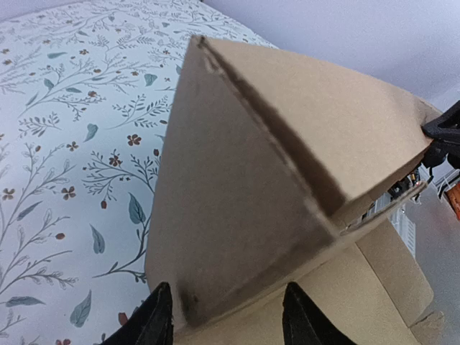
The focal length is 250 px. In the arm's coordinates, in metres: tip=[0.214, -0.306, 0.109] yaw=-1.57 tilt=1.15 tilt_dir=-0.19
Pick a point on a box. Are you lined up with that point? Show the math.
Box: at (284, 141)
Going straight down, the gripper lands at: (175, 313)
Error right in the picture ≈ -0.020 m, ignoring height (the point only appears right of the landing spot because of the viewpoint)
Error up in the picture ≈ 0.015 m
Picture right, in the arm's axes = (cos(yaw), sin(yaw)) = (cos(-1.57), sin(-1.57)) = (0.001, -1.000)
Picture up, in the arm's axes = (-sin(yaw), cos(yaw)) = (1.000, 0.001)
Move = error right · picture right + error up · picture up = -0.020 · (0.001, -1.000) + 0.015 · (1.000, 0.001) = (0.015, 0.020) m
Goal = tip + move = (0.214, -0.306) + (0.015, 0.020) = (0.229, -0.286) m
Distance to move = √(0.015² + 0.020²) = 0.025 m
Lined up (within 0.02 m)? 0.025 ≥ 0.02, so no
